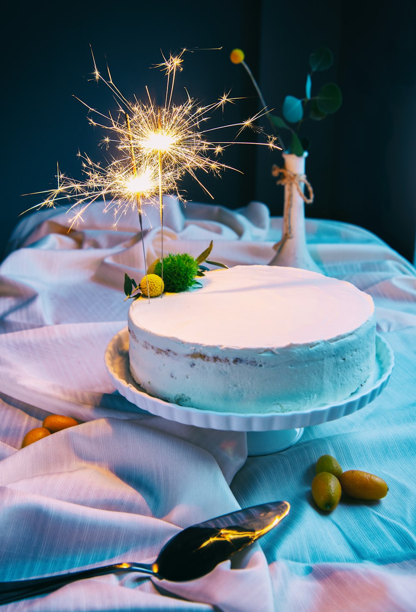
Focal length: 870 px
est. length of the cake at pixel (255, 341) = 9 inches
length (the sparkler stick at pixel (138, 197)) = 7 inches
